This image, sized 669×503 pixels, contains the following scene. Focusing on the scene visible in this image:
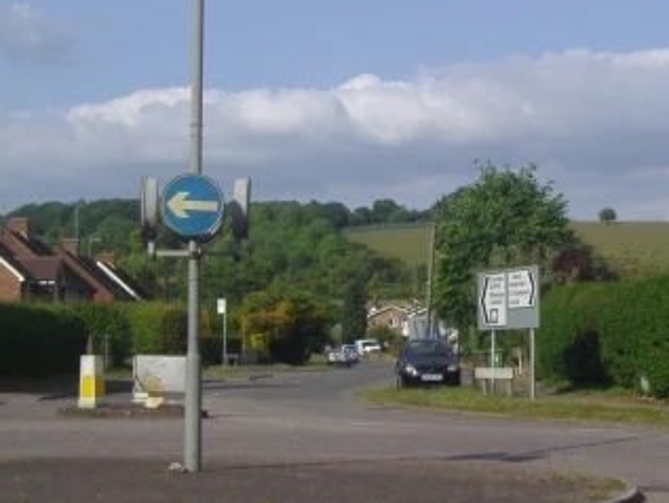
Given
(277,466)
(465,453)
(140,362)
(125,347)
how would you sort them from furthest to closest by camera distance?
(125,347)
(140,362)
(465,453)
(277,466)

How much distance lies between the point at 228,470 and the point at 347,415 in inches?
597

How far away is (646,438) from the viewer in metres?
22.1

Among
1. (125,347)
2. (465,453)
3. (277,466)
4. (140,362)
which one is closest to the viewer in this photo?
(277,466)

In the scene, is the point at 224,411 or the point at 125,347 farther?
the point at 125,347

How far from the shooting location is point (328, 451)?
18.6 m

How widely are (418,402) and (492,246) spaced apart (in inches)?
972

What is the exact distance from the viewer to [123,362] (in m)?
67.7

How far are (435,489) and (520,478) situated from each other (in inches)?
50.7

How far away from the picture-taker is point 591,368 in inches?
1556

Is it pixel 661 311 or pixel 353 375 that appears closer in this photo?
pixel 661 311

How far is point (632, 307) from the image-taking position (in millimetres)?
34542

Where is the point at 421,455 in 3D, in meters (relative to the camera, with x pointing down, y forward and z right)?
(2.45, 18.39, 1.04)

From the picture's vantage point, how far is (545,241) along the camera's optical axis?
59.4 metres

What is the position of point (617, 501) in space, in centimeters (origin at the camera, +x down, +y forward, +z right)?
(215, 1303, 243)

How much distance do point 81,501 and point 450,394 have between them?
25.8 metres

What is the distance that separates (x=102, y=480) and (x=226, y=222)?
8.88 ft

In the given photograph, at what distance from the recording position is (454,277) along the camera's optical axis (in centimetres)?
6227

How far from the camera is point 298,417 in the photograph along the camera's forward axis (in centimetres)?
2857

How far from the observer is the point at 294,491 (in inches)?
526

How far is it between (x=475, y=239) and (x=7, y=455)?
43686mm

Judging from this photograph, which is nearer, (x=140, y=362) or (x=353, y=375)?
(x=140, y=362)

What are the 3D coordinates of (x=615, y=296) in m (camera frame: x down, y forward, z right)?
(1.08, 36.12, 6.68)
